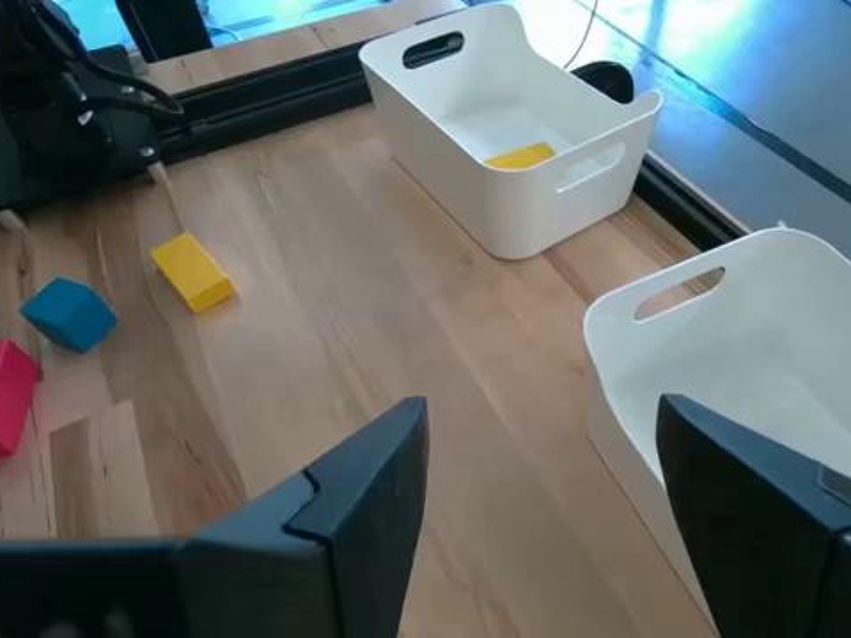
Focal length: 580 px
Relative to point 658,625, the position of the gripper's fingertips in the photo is higher.
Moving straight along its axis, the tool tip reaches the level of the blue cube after 8.8 in.
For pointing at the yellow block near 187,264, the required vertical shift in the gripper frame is down.
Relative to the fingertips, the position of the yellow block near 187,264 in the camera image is higher.
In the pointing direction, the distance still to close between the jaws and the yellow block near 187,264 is 10.7 in.
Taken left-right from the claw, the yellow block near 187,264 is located 8.5 in left.
